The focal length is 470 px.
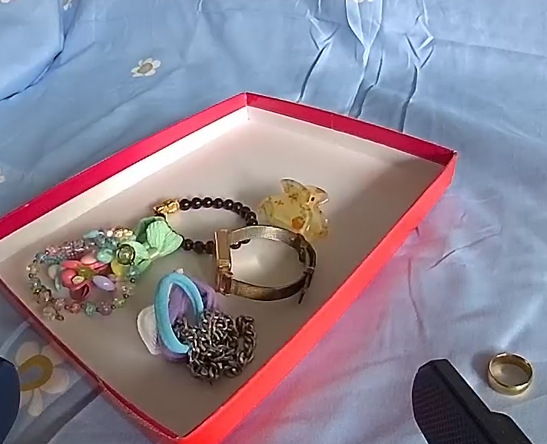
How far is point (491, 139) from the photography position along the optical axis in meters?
0.393

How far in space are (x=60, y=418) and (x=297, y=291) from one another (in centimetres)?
14.0

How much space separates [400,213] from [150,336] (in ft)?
0.617

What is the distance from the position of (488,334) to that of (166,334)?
6.25 inches

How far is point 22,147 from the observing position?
503 millimetres

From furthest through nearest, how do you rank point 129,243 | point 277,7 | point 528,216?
point 277,7 > point 528,216 > point 129,243

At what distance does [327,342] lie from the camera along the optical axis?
22.8 centimetres

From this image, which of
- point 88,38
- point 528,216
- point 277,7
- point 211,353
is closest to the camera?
point 211,353

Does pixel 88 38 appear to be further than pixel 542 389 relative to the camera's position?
Yes

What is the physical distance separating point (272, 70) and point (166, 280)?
43.5 cm

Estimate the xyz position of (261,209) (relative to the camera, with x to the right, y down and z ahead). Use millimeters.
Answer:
(-8, -8, 306)

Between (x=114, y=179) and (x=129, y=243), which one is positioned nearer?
(x=129, y=243)

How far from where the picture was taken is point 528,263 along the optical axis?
268 mm

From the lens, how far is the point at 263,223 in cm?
31.4

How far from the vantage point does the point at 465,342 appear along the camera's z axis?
8.50 inches

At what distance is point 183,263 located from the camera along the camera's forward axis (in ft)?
0.926

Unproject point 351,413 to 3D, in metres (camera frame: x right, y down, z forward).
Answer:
(0.035, 0.081, 0.189)

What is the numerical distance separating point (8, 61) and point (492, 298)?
30.66 inches

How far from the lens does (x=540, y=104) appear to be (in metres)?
0.458

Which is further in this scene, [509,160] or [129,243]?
[509,160]

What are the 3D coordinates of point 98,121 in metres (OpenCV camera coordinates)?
(-0.206, -0.121, 0.528)

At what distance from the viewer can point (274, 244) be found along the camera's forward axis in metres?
0.296

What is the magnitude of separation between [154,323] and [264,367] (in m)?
0.061
